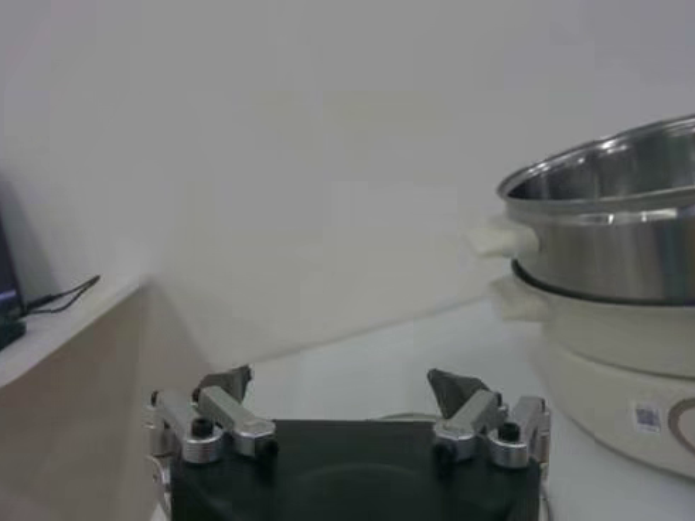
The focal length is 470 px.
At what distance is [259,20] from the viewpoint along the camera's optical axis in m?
0.650

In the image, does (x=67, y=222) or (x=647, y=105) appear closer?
(x=647, y=105)

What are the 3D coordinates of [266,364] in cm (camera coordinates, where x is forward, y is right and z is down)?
(76.2, -13.4, 17.1)

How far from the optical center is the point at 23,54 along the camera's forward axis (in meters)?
0.663

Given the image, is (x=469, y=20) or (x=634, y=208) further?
(x=469, y=20)

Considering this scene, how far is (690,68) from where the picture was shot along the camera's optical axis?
660 mm

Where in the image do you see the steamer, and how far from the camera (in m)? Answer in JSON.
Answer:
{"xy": [648, 213], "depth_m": 0.295}

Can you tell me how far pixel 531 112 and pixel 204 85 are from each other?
47.6 cm

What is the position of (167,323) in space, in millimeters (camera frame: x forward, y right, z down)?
(772, -305, 106)

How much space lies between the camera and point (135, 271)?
749mm

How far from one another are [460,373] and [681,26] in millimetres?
555

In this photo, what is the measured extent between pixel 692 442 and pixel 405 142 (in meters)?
0.494

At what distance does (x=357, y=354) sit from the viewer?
0.697m

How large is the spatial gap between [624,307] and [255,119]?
21.42 inches

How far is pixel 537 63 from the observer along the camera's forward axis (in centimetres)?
66.3

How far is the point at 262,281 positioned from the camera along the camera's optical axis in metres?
0.751

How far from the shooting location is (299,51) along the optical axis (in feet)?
2.169

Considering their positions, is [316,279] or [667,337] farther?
[316,279]
